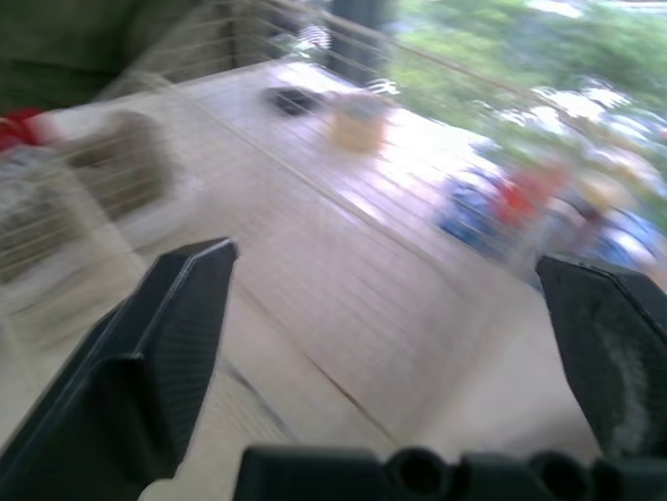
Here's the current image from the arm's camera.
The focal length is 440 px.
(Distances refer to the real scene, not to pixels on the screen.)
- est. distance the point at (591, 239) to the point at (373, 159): 10.8 inches.
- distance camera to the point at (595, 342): 3.0 inches.
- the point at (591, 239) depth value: 12.4 inches.
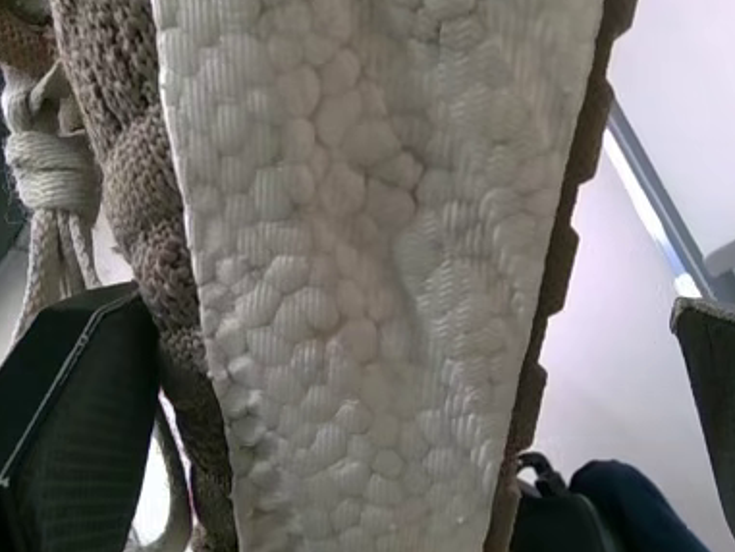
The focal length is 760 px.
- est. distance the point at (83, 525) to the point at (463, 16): 2.4 inches.
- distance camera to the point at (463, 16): 2.8 inches.
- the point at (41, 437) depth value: 2.7 inches.
